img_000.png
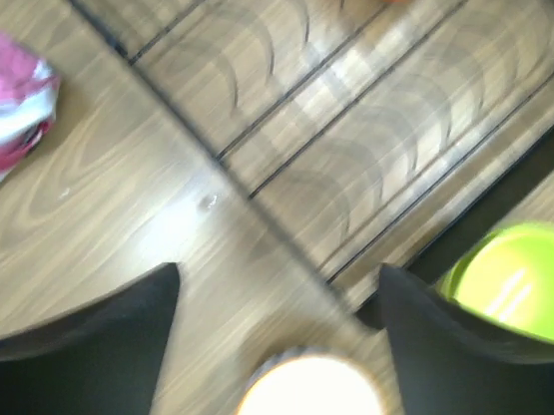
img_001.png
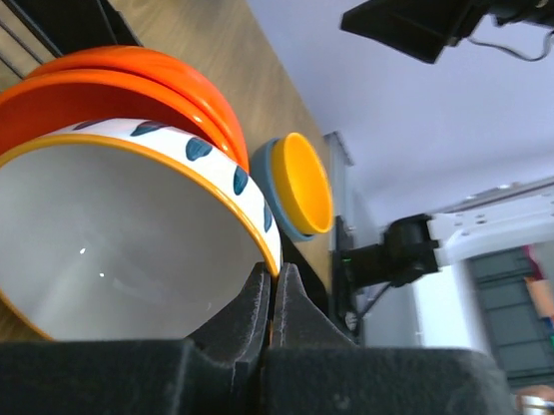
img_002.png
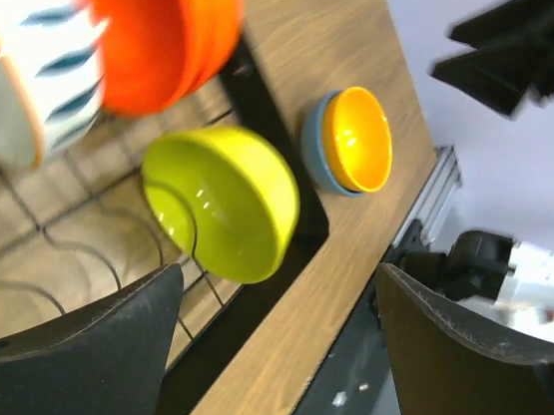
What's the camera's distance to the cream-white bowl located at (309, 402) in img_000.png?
About 280 mm.

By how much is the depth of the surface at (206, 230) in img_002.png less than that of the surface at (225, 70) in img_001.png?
179 mm.

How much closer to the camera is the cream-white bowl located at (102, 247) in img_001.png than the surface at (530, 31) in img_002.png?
104 mm.

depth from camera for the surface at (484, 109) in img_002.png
About 687 mm.

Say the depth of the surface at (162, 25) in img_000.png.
About 304 mm.

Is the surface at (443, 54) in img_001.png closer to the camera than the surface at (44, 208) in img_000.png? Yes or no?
No.

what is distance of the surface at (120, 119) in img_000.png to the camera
About 307 mm.

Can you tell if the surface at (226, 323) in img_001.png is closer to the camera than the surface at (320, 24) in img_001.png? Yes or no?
Yes.

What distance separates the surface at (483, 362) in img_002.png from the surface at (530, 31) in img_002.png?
About 303 mm.

